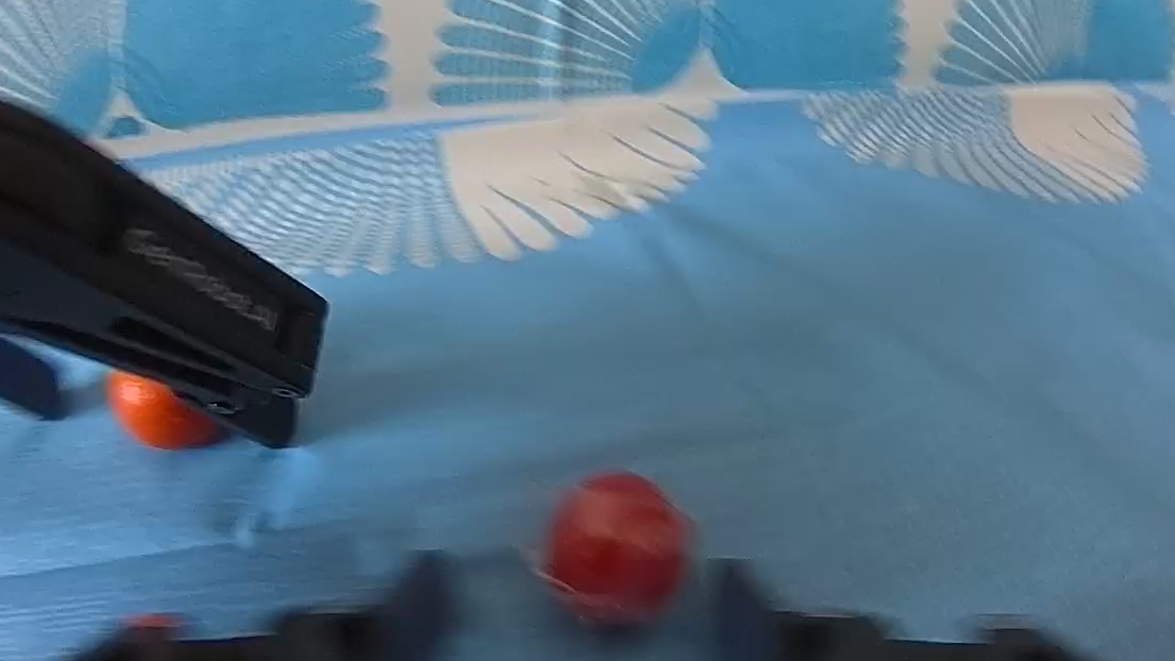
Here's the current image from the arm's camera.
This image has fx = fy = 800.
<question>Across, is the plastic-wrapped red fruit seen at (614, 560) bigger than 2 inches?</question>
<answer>no</answer>
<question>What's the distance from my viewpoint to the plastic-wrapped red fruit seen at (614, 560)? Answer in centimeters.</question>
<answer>13.8</answer>
